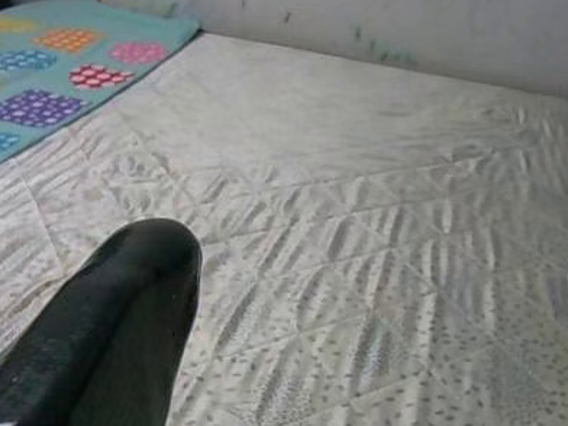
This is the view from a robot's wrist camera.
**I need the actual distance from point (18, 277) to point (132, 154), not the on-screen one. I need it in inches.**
12.1 in

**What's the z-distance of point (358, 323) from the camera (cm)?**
62.6 cm

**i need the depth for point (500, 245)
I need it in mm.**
775 mm

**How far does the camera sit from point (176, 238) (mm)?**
94 mm

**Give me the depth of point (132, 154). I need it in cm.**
92.8 cm

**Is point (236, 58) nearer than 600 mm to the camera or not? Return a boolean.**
false

